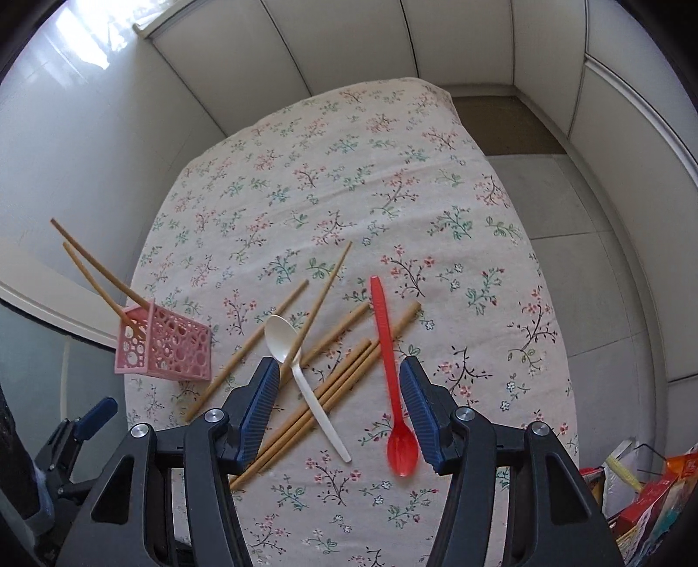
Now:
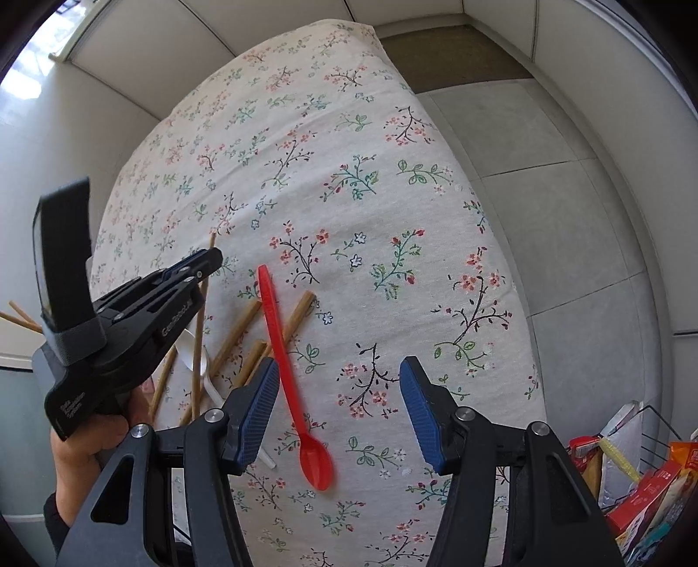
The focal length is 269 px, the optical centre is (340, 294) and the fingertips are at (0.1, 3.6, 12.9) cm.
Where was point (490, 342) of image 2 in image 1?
[544, 351]
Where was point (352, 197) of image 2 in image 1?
[453, 237]
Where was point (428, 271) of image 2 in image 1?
[506, 297]
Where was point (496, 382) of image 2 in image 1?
[547, 380]
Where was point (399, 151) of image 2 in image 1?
[487, 209]
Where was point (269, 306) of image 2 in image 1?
[380, 310]
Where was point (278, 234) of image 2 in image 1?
[389, 253]
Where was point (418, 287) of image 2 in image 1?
[498, 308]
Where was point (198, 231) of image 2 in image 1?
[297, 236]
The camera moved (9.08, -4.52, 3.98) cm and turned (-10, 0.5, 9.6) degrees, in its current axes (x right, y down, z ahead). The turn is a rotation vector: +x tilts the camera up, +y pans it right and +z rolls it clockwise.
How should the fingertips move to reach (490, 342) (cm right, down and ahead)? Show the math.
In image 1: (544, 351)
Lens distortion: noticeable, but triangulation still works here
Corrected for the turn = (544, 351) rotated by (10, -0.5, -9.6) degrees = (541, 269)
Shift in y = 269 - 342 = -73 px
Pixels from centre = 269 - 294 = -25 px
Depth = (focal length × move down - pixels from centre × move ahead) / shift = (269 × (-4.52) - (-25) × 3.98) / (-73) = (-1215.88 - (-99.5)) / (-73) = -1116.38 / (-73) = 15.3 cm
Right of the camera ≈ 9.7 cm
Down from the camera ≈ 3.1 cm
From the fingertips = (right, down, depth) - fingertips = (9.7, 3.1, 15.3) - (0.1, 3.6, 12.9) = (9.6, -0.5, 2.4) cm
Between the fingers? no
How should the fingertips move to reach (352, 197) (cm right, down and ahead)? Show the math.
In image 1: (453, 237)
Lens distortion: too large to triangulate
Estimated depth ≈ 20.5 cm
Right of the camera ≈ 1.0 cm
Down from the camera ≈ -7.7 cm
From the fingertips = (right, down, depth) - fingertips = (1.0, -7.7, 20.5) - (0.1, 3.6, 12.9) = (0.9, -11.3, 7.6) cm
Between the fingers? no
